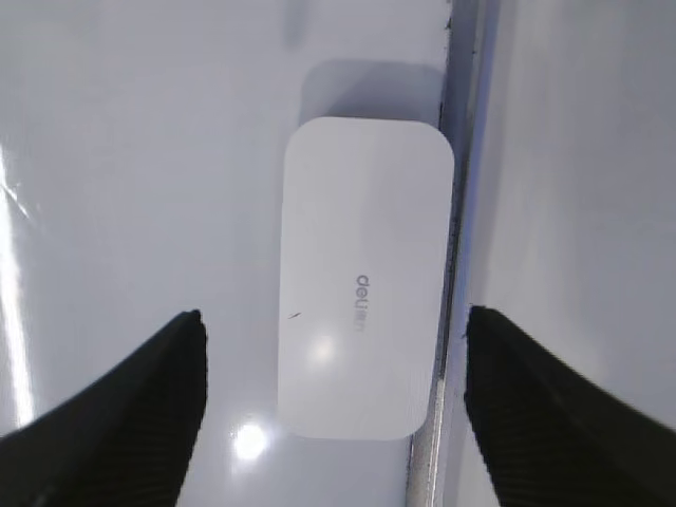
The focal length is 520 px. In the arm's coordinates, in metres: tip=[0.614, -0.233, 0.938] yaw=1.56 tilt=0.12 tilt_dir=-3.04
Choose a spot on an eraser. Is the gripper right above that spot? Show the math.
Eraser: pixel (364, 277)
Where the gripper would land: (334, 245)
Error right in the picture ≈ 0.011 m
Error up in the picture ≈ -0.013 m
Picture right, in the arm's axes = (cos(yaw), sin(yaw)) = (cos(1.56), sin(1.56)) = (0.011, 1.000)
Picture up, in the arm's axes = (-sin(yaw), cos(yaw)) = (-1.000, 0.011)
Move = error right * picture right + error up * picture up = 0.011 * (0.011, 1.000) + (-0.013) * (-1.000, 0.011) = (0.013, 0.011) m
Target = tip + move = (0.614, -0.233) + (0.013, 0.011) = (0.627, -0.222) m
Distance to move = sqrt(0.013^2 + 0.011^2) = 0.017 m
Lined up (within 0.02 m)? 0.017 < 0.02, so yes
